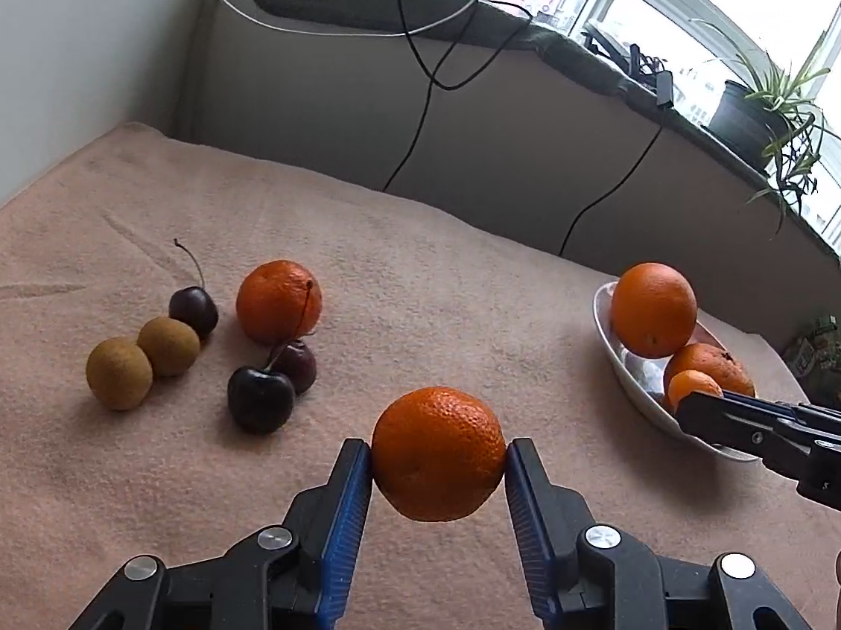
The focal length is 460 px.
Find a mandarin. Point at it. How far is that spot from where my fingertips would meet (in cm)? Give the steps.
Where the fingertips would meet: pixel (437, 453), depth ≈ 13.1 cm
Mandarin: pixel (437, 454), depth ≈ 10.5 cm
Forward = object depth − fingertip depth = 10.5 − 13.1 = -2.6 cm
Right of the fingertips ≈ 0.0 cm
Down from the fingertips ≈ -0.6 cm
Distance = √(forward² + right² + down²) = √((-2.6)² + 0.0² + (-0.6)²) = 2.7 cm
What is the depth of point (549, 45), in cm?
41.1
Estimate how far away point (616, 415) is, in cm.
27.3
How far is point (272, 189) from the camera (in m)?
0.308
